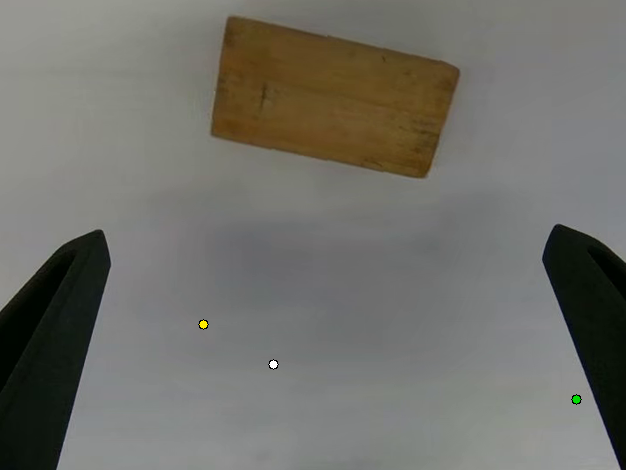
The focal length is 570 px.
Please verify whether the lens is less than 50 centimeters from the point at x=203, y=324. yes
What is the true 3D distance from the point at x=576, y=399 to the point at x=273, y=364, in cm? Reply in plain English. The distance from the point at x=576, y=399 to the point at x=273, y=364 is 12.0 centimeters.
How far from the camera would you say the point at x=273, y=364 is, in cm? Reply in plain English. As far as I can tell, the point at x=273, y=364 is 21.2 centimeters from the camera.
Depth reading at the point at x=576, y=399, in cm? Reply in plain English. The distance from the camera to the point at x=576, y=399 is 22.5 centimeters.
